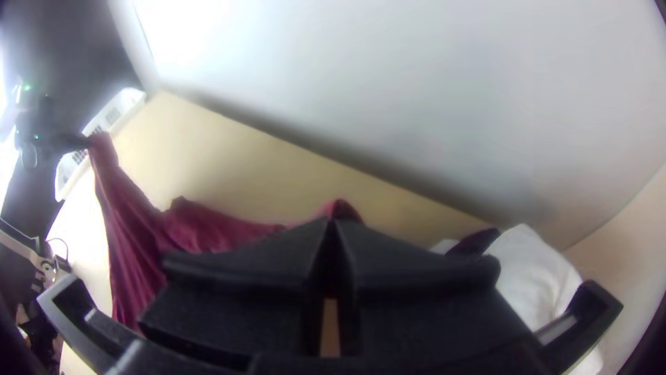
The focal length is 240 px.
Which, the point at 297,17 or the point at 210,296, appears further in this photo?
the point at 297,17

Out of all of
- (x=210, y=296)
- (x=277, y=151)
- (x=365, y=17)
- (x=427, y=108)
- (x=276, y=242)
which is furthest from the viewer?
(x=277, y=151)

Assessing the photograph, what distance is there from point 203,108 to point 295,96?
11.24 inches

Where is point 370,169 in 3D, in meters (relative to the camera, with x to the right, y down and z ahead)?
(0.096, 0.026, 0.628)

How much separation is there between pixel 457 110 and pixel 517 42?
170 millimetres

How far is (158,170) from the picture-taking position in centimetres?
47.1

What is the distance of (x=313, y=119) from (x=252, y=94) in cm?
20.6

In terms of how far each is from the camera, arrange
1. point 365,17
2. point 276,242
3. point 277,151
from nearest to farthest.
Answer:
point 276,242, point 365,17, point 277,151

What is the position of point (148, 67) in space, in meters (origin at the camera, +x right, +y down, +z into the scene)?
(-0.977, -0.484, 0.907)

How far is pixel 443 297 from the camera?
1.47 inches

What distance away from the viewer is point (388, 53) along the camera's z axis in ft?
1.211

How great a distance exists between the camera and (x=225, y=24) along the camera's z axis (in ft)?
1.584

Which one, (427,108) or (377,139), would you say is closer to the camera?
(427,108)

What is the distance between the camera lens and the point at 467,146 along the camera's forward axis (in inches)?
16.68

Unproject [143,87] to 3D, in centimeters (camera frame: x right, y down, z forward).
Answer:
(-124.8, -47.3, 113.7)

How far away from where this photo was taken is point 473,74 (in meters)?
0.317

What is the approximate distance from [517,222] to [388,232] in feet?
1.344

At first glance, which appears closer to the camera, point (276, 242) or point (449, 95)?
point (276, 242)

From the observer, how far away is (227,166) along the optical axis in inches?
18.84

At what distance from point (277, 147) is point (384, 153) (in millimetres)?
248

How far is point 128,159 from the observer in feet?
1.614

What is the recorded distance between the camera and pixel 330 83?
1.582 ft

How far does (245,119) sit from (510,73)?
749 mm
